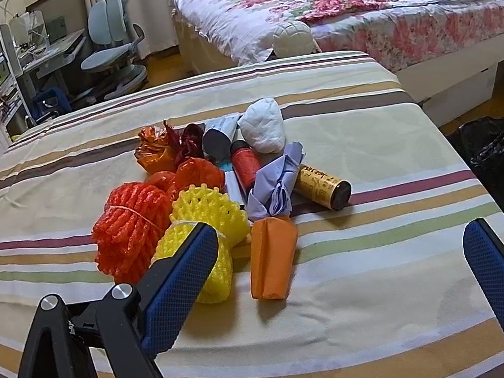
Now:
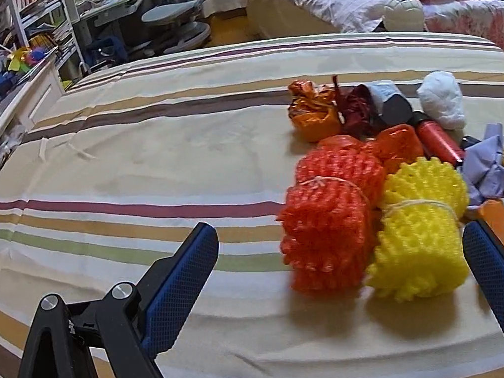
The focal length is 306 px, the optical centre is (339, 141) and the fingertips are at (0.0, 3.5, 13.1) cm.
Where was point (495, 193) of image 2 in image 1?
[276, 211]
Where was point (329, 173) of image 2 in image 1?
[118, 203]
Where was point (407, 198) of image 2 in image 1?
[176, 219]
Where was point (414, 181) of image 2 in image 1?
[182, 205]
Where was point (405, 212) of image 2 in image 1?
[169, 232]
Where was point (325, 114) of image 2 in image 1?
[161, 154]
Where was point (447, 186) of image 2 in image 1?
[210, 208]
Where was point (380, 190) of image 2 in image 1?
[165, 214]
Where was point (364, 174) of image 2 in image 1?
[144, 202]
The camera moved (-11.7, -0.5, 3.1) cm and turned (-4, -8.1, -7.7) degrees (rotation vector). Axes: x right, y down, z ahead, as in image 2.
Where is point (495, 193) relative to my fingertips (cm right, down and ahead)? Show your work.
Match in image 1: (276, 211)
Lens distortion: too large to triangulate
Depth by eye ~ 17.4 cm
Right of the camera ~ 9.9 cm
Down from the camera ~ 3.3 cm
From the fingertips = (right, down, depth) - fingertips = (9.9, 3.3, 17.4) - (0.0, 3.5, 13.1) = (9.9, -0.2, 4.3) cm
Is that point where the fingertips would close? no
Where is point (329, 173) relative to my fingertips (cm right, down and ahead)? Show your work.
Match in image 1: (118, 203)
Lens distortion: too large to triangulate
Depth by eye ~ 14.7 cm
Right of the camera = (x - centre x) * depth / focal length = (329 - 339) * 14.7 / 306 = -0.5 cm
Down from the camera = (y - centre y) * depth / focal length = (173 - 141) * 14.7 / 306 = 1.5 cm
From the fingertips = (right, down, depth) - fingertips = (-0.5, 1.5, 14.7) - (0.0, 3.5, 13.1) = (-0.5, -2.0, 1.6) cm
Is that point where the fingertips would close? no
